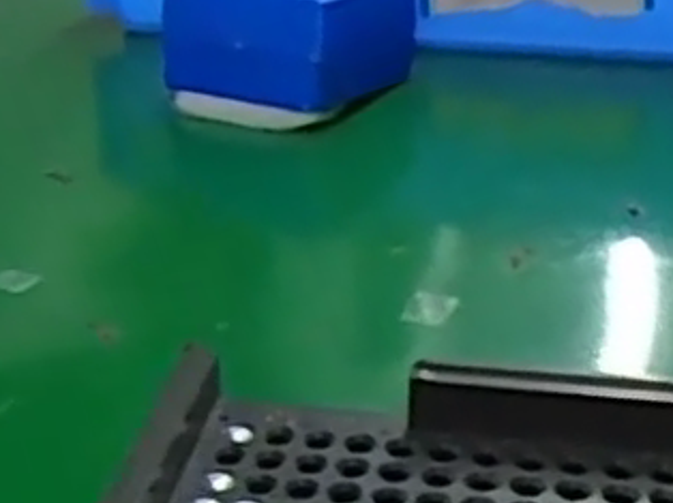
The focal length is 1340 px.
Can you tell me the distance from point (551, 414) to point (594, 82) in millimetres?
218

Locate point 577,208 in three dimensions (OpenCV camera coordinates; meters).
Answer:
(0.072, -0.013, 0.409)

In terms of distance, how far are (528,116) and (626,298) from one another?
0.212ft

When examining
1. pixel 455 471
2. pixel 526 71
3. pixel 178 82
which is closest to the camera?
pixel 455 471

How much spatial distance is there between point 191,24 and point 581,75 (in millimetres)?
116

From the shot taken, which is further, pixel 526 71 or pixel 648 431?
pixel 526 71

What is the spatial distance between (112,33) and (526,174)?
0.136 m

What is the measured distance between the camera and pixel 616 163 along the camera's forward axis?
397mm

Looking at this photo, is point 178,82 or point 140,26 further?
point 140,26

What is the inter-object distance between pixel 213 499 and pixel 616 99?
24.3 centimetres

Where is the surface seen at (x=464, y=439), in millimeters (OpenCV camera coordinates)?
(18, 27, 192)

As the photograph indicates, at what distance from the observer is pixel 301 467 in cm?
18.7

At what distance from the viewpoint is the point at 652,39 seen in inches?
14.87

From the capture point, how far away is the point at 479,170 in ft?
1.345

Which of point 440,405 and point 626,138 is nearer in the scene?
point 440,405

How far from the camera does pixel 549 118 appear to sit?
39.8cm

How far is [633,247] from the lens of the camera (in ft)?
1.327

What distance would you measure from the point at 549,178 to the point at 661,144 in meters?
0.033

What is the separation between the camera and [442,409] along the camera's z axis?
19.1cm

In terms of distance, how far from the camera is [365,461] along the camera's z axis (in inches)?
7.40

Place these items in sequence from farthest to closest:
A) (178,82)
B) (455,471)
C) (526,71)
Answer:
(526,71)
(178,82)
(455,471)

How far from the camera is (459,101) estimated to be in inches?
15.79

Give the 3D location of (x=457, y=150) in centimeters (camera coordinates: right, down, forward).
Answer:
(3.6, -3.0, 40.8)
